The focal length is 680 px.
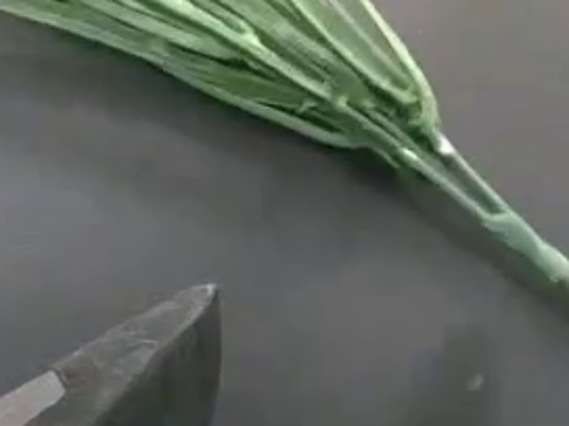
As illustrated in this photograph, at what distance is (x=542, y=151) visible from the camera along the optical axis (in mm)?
145

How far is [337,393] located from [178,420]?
48 mm

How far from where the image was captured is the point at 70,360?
0.261 ft

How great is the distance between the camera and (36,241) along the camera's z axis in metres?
0.132

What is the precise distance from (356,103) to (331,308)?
0.131ft

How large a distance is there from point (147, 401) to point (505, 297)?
8.4cm

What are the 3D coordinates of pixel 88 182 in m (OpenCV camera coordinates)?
(-0.038, -0.006, 0.135)

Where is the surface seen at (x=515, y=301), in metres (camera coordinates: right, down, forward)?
(0.048, 0.018, 0.136)

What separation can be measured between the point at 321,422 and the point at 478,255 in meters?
0.046

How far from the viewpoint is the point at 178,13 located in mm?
128

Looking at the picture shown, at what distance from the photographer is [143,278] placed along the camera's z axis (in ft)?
0.431

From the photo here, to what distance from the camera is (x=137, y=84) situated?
141 mm

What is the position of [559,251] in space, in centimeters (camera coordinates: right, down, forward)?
(5.6, 0.8, 13.4)

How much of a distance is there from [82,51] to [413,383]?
9.4 centimetres

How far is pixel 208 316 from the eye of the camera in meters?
0.097

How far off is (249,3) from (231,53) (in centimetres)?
1.0

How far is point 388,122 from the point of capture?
0.427ft

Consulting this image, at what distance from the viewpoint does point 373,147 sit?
13.5cm
